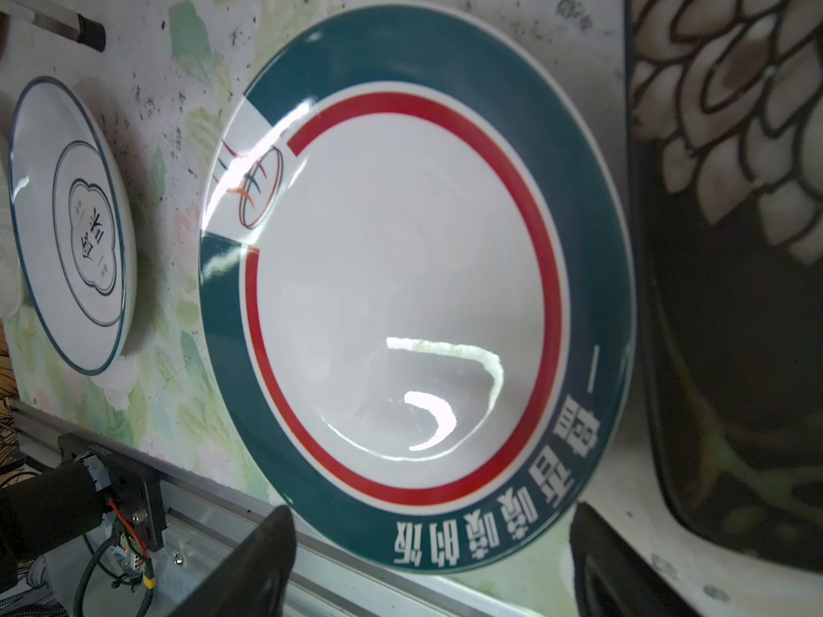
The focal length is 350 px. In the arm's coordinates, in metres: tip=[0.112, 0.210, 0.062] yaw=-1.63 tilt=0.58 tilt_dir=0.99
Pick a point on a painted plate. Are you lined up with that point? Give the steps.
Painted plate: pixel (416, 255)
Where the gripper would land: (486, 444)
Gap right in the image ≈ -0.034 m
Gap up in the image ≈ 0.067 m
Image right, in the arm's axes = (cos(yaw), sin(yaw)) = (cos(-1.63), sin(-1.63)) = (-0.059, -0.998)
Image up, in the arm's axes = (-sin(yaw), cos(yaw)) = (0.998, -0.059)
Move = gap right · image right + gap up · image up = -0.034 · (-0.059, -0.998) + 0.067 · (0.998, -0.059) = (0.069, 0.030) m
Target = tip + move = (0.112, 0.210) + (0.069, 0.030) = (0.181, 0.240) m
Length of the move = √(0.069² + 0.030²) = 0.075 m
Lined up (within 0.02 m)? 0.075 ≥ 0.02, so no
